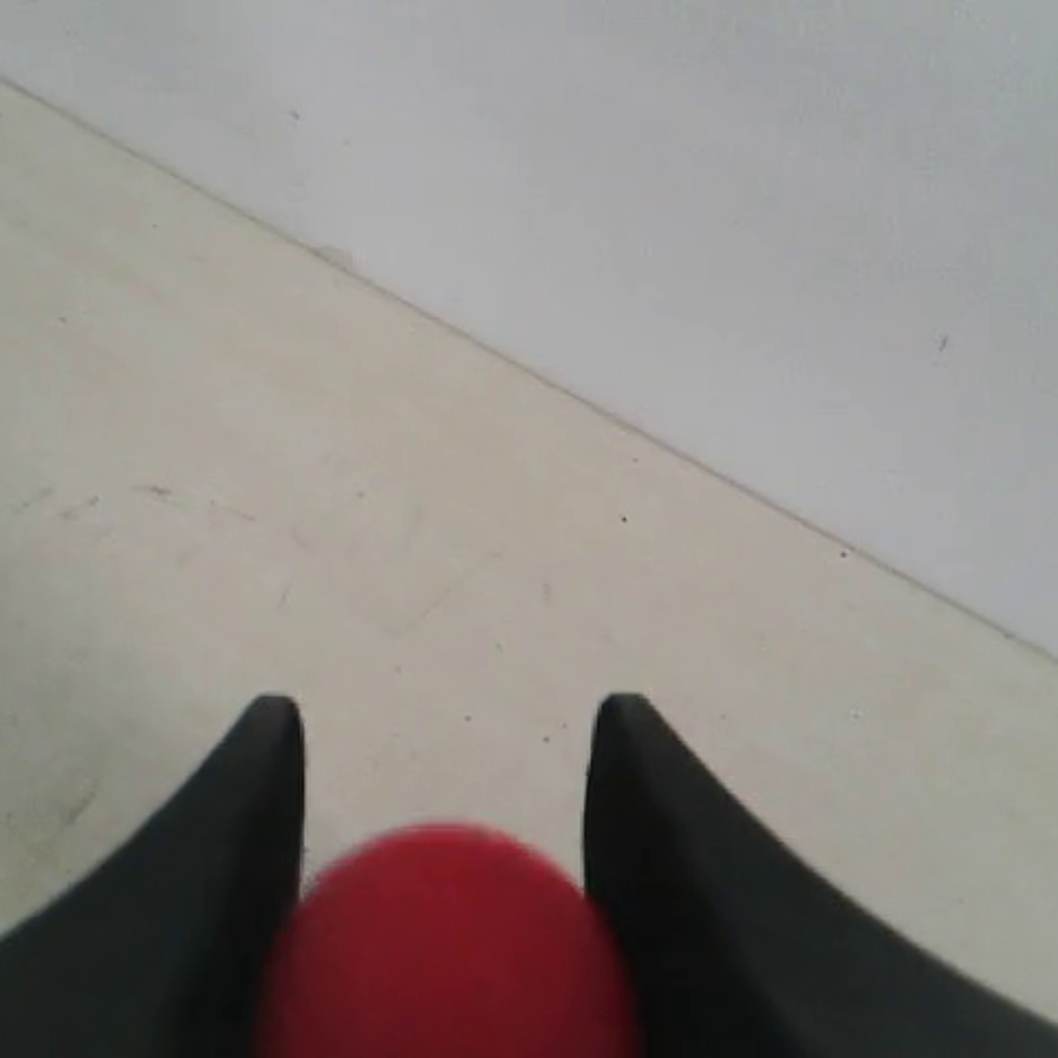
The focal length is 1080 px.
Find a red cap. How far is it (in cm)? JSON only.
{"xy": [444, 946], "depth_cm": 9.1}
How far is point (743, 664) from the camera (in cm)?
34.9
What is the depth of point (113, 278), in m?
0.432
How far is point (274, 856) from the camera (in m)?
0.100
